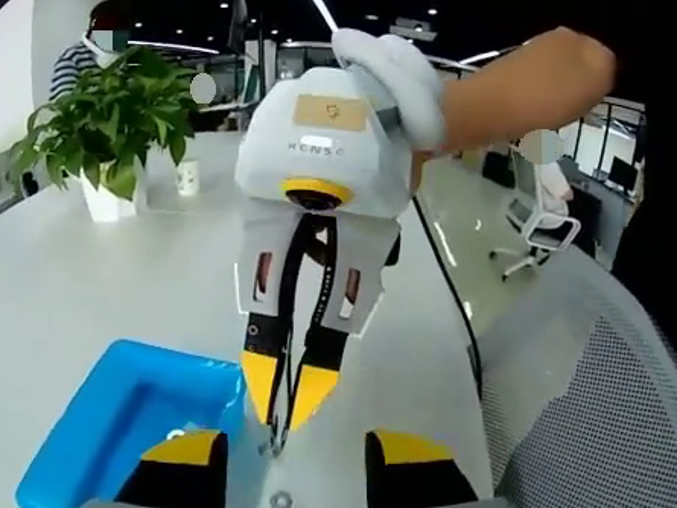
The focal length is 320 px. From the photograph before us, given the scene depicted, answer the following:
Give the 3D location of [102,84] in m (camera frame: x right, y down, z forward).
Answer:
(-0.396, -0.320, 0.396)

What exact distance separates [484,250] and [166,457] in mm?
2665

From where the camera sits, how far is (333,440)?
0.725 feet

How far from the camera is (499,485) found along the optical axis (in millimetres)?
209

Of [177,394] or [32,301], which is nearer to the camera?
[177,394]

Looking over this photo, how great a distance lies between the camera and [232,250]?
46.0 centimetres

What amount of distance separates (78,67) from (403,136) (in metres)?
1.43

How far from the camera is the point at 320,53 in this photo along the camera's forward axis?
4562mm

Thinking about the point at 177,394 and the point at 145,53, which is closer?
the point at 177,394

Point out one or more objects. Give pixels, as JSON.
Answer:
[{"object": "mesh chair", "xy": [622, 441]}]

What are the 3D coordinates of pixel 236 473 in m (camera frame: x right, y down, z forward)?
(-0.069, 0.156, 0.182)

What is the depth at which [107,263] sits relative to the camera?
1.290 feet

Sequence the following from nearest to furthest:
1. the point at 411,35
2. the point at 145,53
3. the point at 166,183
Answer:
1. the point at 145,53
2. the point at 166,183
3. the point at 411,35

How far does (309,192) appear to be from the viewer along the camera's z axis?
0.11 metres

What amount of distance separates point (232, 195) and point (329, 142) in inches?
24.23

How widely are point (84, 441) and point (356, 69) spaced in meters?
0.29

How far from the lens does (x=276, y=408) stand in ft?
0.56

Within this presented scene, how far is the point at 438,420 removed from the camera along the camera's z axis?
0.807 ft
